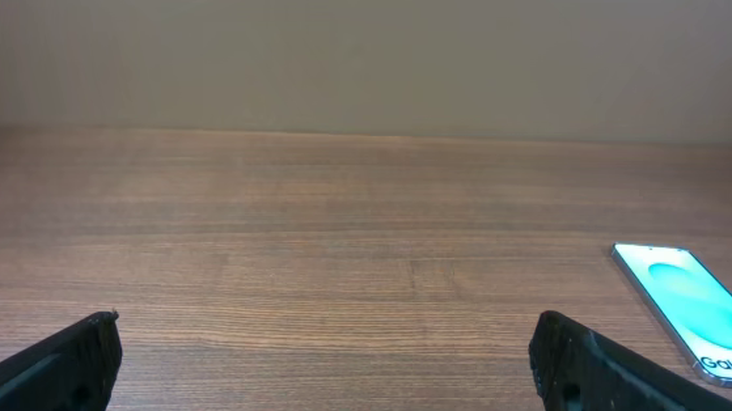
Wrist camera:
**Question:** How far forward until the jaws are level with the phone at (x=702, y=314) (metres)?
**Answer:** 0.181 m

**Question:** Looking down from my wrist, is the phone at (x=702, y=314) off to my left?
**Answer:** No

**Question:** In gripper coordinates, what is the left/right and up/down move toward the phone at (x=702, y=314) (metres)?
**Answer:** Right by 0.293 m; down by 0.164 m

